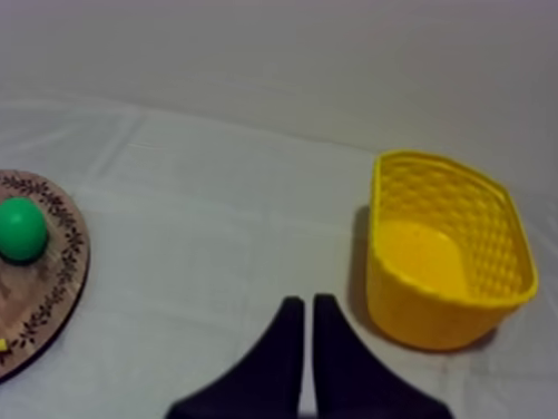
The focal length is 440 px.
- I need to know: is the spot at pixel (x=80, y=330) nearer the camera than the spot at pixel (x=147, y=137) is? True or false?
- True.
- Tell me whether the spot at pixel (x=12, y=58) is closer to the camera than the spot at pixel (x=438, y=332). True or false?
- False.
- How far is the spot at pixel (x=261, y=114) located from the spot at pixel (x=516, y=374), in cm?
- About 49.8 cm.
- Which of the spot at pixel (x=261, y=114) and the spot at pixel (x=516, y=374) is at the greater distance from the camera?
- The spot at pixel (x=261, y=114).
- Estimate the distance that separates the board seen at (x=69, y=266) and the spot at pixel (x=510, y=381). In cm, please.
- About 48.0 cm.
